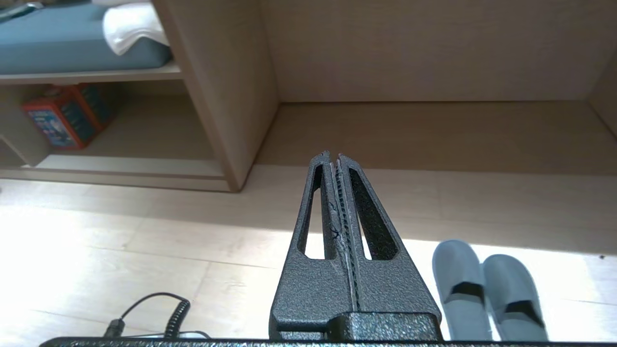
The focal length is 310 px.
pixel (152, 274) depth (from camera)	852 mm
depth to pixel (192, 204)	1025 mm
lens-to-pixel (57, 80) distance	841 mm
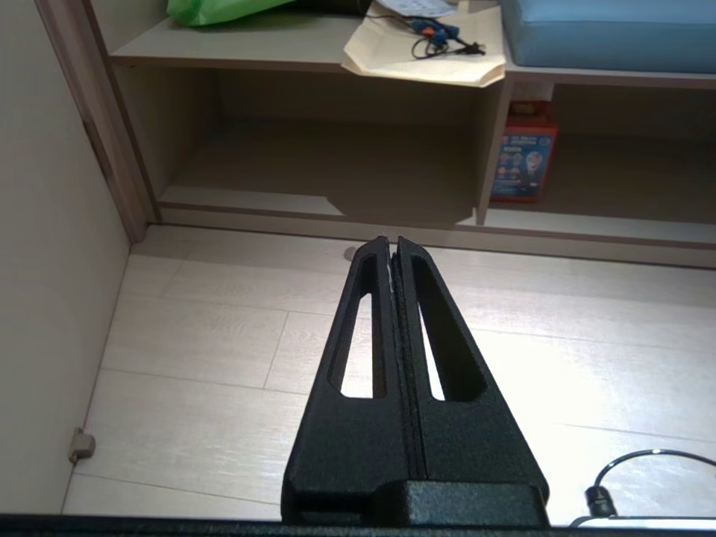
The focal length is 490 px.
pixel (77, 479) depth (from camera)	756 mm
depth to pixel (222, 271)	1110 mm
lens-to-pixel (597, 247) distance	1117 mm
